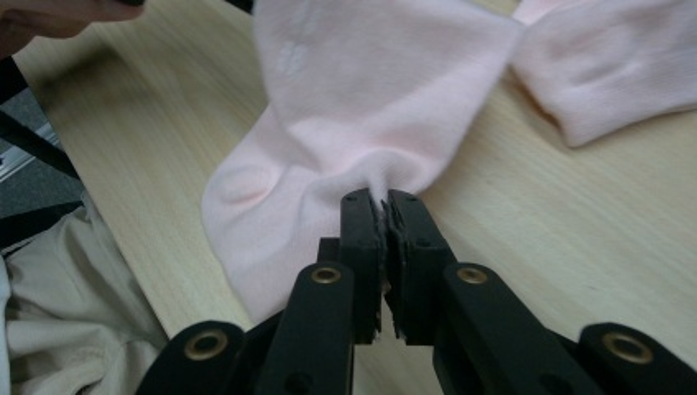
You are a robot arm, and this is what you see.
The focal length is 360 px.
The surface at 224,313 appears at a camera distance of 131 millimetres.
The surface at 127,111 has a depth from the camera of 183 millimetres.
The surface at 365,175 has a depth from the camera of 104 millimetres.
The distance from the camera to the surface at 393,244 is 82 millimetres.
